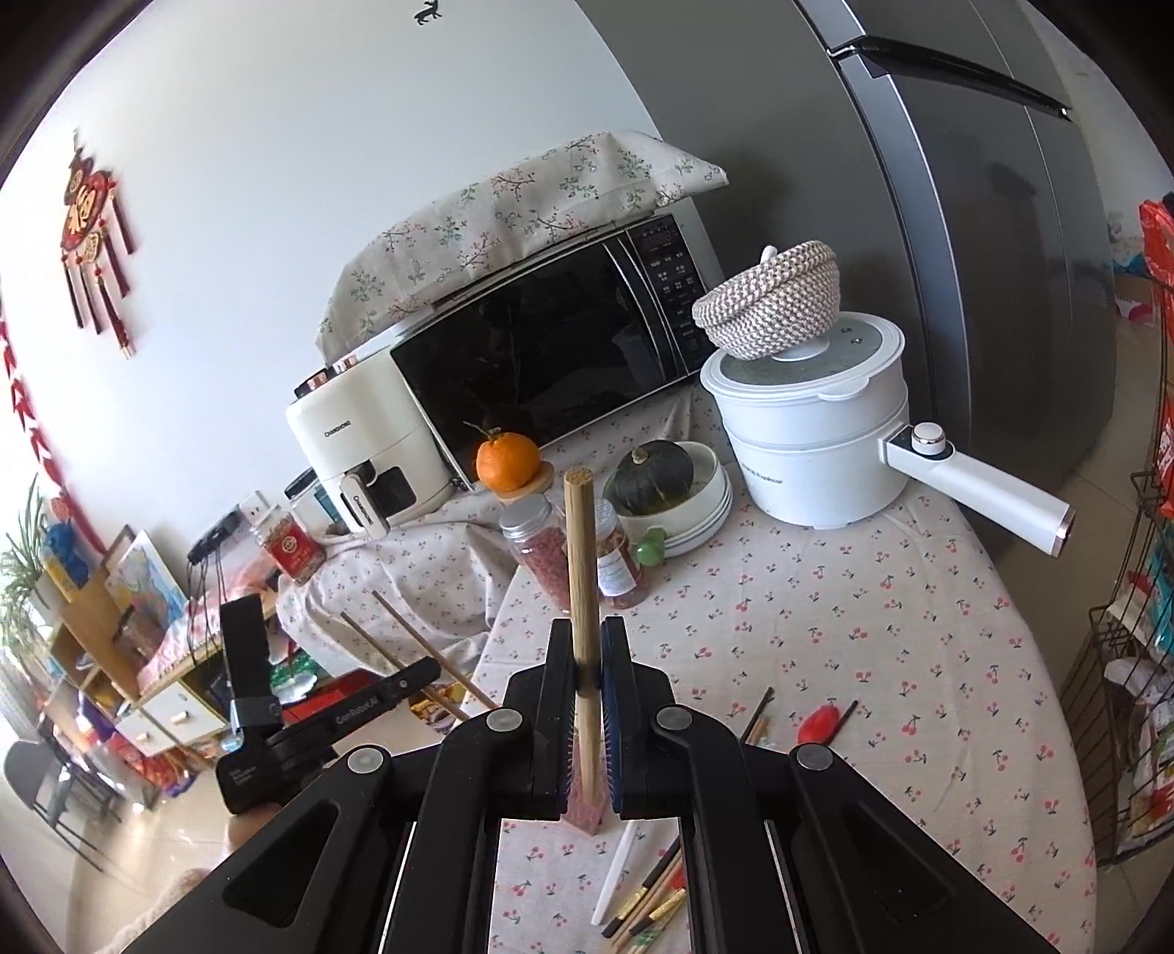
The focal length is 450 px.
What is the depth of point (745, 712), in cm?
34.6
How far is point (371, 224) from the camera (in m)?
0.723
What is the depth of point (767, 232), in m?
0.608
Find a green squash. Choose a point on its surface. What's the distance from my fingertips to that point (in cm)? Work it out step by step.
Where the fingertips would meet: at (594, 640), depth ≈ 12.9 cm
Green squash: at (654, 478), depth ≈ 51.7 cm
Forward = object depth − fingertip depth = 51.7 − 12.9 = 38.8 cm
Right of the fingertips ≈ 7.2 cm
Down from the fingertips ≈ -7.9 cm
Total distance = √(forward² + right² + down²) = √(38.8² + 7.2² + (-7.9)²) = 40.2 cm
